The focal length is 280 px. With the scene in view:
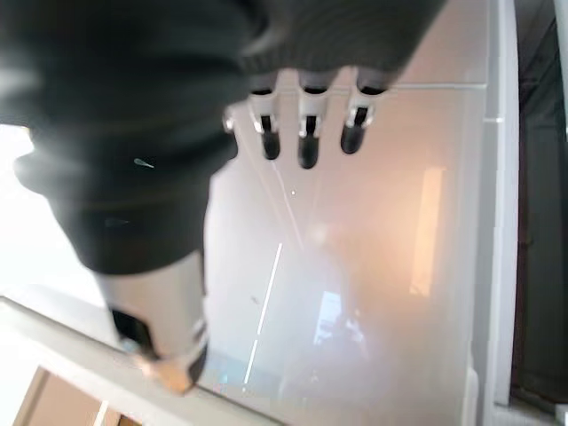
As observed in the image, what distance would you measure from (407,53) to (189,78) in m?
0.06

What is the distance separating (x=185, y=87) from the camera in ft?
0.19

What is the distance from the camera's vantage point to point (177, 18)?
0.163 ft

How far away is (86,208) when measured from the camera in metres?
0.07

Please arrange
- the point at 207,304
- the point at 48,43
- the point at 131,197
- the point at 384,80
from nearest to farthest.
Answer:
the point at 48,43 < the point at 131,197 < the point at 384,80 < the point at 207,304

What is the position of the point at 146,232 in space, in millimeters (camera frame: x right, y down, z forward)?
(-33, 1, 74)

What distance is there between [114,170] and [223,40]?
3.7 centimetres

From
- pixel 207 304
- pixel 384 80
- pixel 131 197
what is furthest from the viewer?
pixel 207 304

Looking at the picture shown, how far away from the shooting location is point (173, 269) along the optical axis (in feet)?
0.27

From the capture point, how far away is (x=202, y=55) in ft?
0.18

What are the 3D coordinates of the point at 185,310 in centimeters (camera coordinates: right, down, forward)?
(-2.8, 2.7, 9.2)

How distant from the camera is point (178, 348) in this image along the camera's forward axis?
9.5 cm

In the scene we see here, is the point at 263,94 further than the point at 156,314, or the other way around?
the point at 263,94

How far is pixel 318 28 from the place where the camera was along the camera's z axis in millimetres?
66

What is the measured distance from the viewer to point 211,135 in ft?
0.23

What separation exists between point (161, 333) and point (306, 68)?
91mm

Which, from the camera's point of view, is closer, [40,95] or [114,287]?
[40,95]

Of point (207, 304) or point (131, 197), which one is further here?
point (207, 304)

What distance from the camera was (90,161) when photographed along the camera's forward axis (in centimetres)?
6.1

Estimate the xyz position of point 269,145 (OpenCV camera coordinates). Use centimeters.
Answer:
(-0.1, -5.2, 18.0)

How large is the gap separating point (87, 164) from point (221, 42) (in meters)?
0.04

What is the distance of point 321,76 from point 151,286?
0.11m
